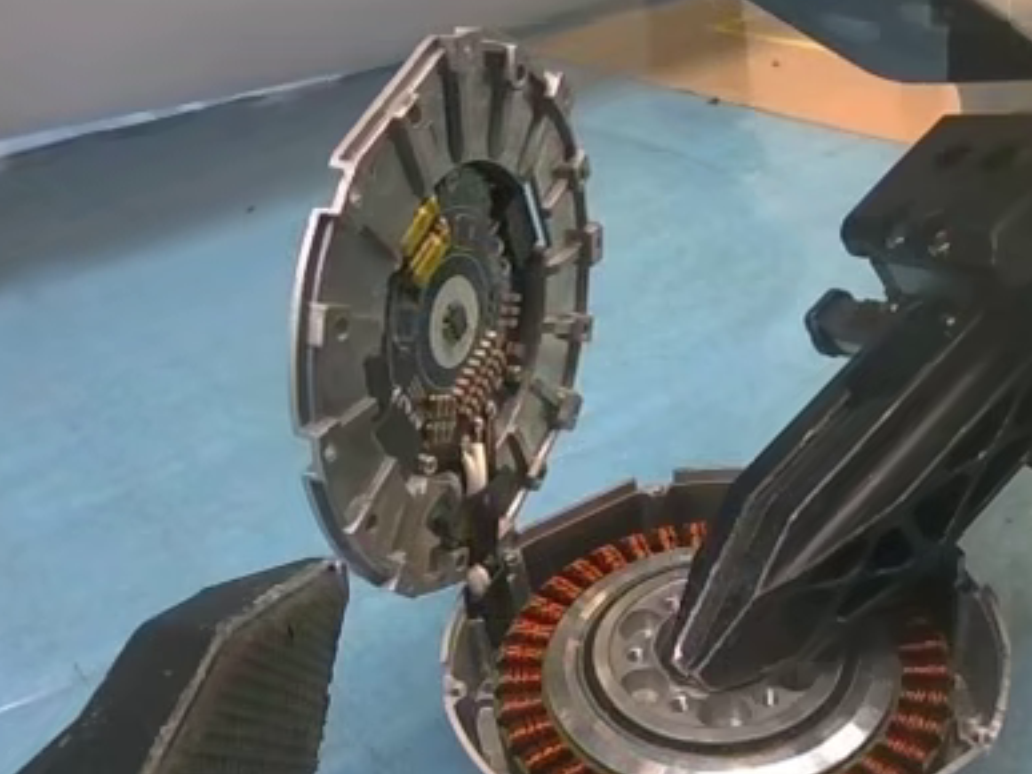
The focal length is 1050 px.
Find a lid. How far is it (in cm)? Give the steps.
Pixel: (452, 252)
Opposite edges: (408, 594), (476, 32)
Span in the image = sqrt((476 - 408)^2 + (594 - 32)^2) = 566 px
Actual span: about 8.7 cm
Depth = focal length * actual span / span in the image = 1050 * 8.7 / 566 = 16.1 cm
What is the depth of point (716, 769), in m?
0.162
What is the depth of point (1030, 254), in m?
0.155
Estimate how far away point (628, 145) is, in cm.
50.9
